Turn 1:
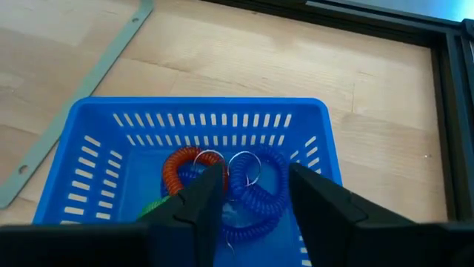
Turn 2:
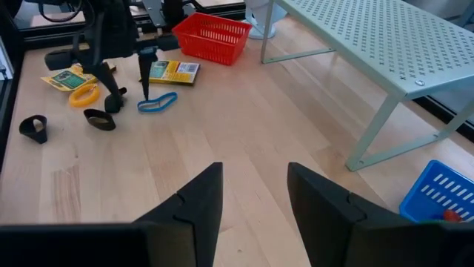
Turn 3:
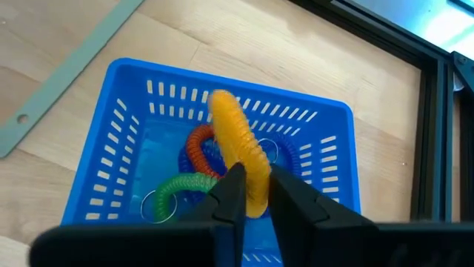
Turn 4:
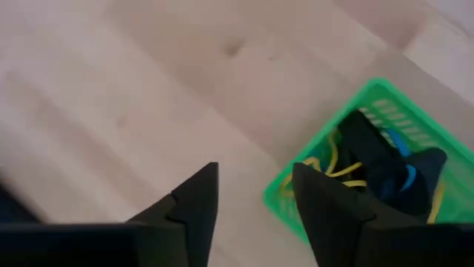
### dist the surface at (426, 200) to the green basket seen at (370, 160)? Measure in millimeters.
39 millimetres

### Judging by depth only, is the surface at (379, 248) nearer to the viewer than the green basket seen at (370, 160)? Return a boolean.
true

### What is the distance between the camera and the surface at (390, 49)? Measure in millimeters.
209 millimetres

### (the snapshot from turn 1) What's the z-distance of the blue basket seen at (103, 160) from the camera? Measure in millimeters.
158 millimetres

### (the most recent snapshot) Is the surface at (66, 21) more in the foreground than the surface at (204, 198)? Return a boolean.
false

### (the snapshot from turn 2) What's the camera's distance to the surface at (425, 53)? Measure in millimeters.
316 millimetres

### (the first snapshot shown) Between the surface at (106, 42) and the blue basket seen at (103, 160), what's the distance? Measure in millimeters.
141 millimetres

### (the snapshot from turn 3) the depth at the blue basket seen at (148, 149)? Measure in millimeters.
175 millimetres

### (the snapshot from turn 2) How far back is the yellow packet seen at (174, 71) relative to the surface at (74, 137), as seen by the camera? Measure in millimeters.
118 millimetres

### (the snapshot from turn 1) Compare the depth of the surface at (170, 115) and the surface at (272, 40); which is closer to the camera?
the surface at (170, 115)

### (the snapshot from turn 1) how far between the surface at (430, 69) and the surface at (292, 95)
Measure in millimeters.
142 millimetres

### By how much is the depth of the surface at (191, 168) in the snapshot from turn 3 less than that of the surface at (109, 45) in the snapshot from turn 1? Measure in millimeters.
71 millimetres

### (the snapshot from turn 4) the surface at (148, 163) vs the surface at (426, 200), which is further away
the surface at (148, 163)

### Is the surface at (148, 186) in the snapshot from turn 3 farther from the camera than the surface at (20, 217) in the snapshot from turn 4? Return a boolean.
false

